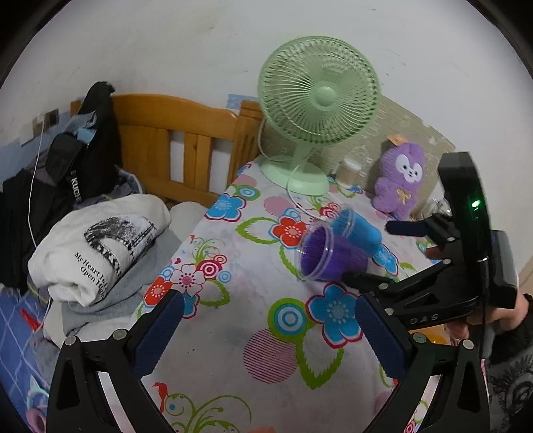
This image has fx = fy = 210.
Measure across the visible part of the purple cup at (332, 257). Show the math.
Real span ≈ 6.2 cm
Endpoints: (332, 229), (332, 280)
Apparent span = 280 − 229 = 51 px
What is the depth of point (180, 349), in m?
0.161
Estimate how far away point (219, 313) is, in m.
0.202
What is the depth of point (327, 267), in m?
0.224
